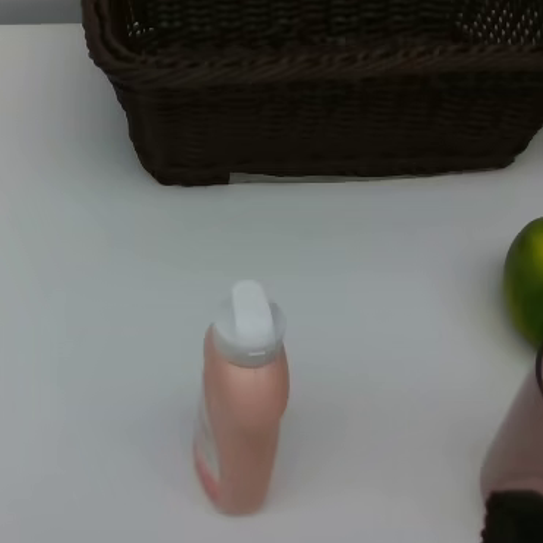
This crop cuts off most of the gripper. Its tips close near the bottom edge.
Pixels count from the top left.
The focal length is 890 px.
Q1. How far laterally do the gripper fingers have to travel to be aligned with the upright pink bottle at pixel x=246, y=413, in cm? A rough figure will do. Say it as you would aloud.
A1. three centimetres right

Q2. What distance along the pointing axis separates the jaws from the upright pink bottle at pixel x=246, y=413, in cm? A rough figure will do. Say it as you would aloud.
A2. twenty centimetres

